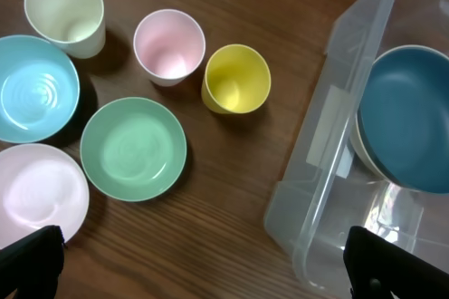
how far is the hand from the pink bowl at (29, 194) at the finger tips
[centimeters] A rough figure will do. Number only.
33
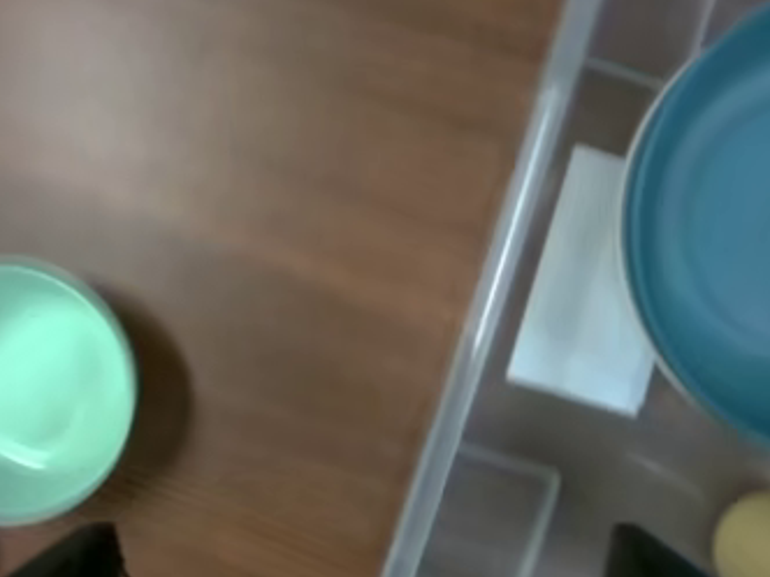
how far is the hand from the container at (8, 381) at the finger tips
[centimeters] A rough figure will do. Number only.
35
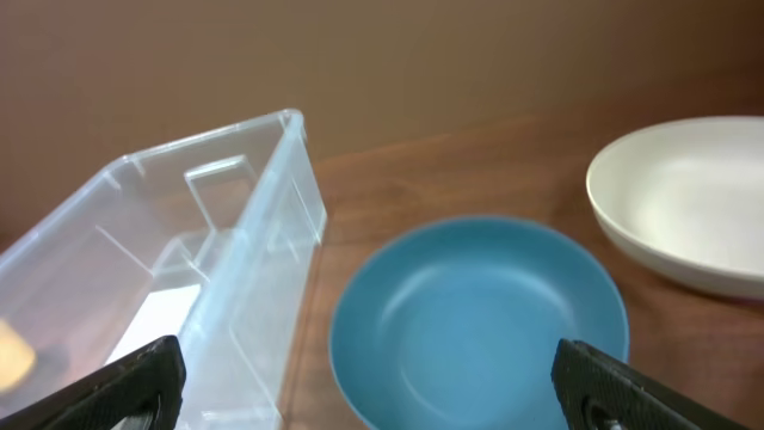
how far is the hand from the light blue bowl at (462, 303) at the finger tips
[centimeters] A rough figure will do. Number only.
25
